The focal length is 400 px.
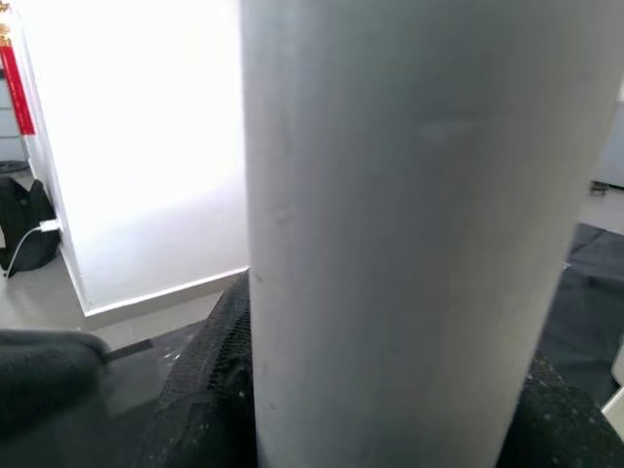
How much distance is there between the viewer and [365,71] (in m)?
0.04

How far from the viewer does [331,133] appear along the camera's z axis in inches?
1.92

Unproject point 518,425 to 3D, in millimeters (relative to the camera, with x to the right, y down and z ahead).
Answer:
(33, 32, 63)

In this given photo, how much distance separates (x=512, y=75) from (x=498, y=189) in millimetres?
13

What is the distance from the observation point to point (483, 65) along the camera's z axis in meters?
0.04

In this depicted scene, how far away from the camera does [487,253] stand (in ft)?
0.17

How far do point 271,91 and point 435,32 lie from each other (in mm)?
21

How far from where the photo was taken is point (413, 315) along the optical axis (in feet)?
0.18

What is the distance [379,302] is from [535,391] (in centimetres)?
3.3

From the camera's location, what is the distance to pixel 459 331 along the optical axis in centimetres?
5.6

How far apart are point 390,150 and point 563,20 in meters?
0.02

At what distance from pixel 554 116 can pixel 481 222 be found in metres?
0.01

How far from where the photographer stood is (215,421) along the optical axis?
0.06m

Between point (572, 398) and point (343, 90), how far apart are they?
6.0 cm

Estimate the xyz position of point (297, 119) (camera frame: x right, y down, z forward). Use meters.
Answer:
(-0.002, -0.014, 0.050)

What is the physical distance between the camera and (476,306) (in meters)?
0.05

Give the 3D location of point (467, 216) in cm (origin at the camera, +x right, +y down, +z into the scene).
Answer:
(1.9, -0.1, 4.9)

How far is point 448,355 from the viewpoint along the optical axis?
0.06m
